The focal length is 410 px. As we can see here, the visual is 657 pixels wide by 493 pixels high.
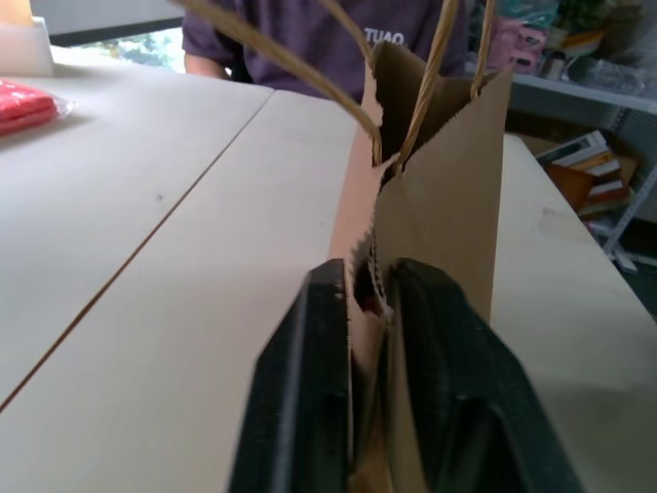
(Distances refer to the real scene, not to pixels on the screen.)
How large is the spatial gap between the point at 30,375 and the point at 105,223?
0.423 ft

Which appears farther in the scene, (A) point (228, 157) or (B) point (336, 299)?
(A) point (228, 157)

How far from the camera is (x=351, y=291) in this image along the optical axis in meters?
0.079

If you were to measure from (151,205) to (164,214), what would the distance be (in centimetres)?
1.6

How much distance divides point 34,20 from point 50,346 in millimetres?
517

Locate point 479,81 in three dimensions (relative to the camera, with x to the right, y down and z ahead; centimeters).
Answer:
(5.2, -5.7, 13.8)

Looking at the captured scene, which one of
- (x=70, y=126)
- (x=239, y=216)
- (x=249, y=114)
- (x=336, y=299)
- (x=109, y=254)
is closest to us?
(x=336, y=299)

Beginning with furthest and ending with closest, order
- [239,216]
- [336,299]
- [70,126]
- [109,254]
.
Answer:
1. [70,126]
2. [239,216]
3. [109,254]
4. [336,299]

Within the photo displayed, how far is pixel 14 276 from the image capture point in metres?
0.234

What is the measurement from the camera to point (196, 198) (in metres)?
0.337

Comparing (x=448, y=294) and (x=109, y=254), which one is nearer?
(x=448, y=294)

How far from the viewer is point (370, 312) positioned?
7.9 cm

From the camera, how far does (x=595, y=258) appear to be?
372mm

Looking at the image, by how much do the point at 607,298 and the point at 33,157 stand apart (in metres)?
0.499

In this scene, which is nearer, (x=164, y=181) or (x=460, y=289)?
(x=460, y=289)

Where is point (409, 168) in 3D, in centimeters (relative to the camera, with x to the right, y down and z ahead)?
(1.8, -1.8, 9.1)

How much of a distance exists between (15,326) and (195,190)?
0.173 meters

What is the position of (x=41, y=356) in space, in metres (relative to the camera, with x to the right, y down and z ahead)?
(-0.141, 0.054, 0.196)

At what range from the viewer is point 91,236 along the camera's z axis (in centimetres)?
27.4

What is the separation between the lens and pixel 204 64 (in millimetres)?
859

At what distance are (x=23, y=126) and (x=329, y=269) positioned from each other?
440 mm

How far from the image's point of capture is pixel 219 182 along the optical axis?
0.367 m

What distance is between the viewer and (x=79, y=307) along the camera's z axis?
0.224 meters
